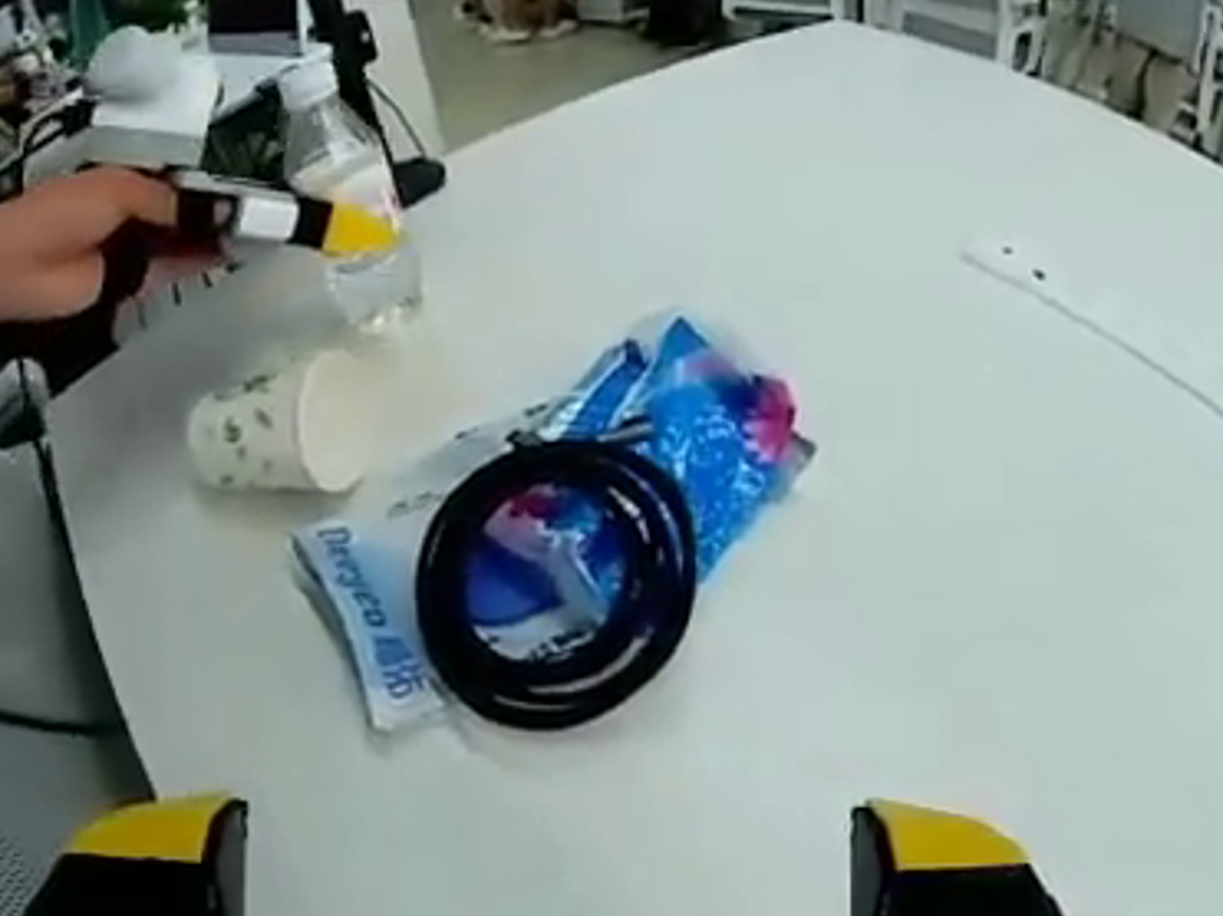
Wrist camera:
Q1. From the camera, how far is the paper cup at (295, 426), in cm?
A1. About 31.0 cm

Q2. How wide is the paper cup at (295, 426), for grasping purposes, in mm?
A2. About 56 mm

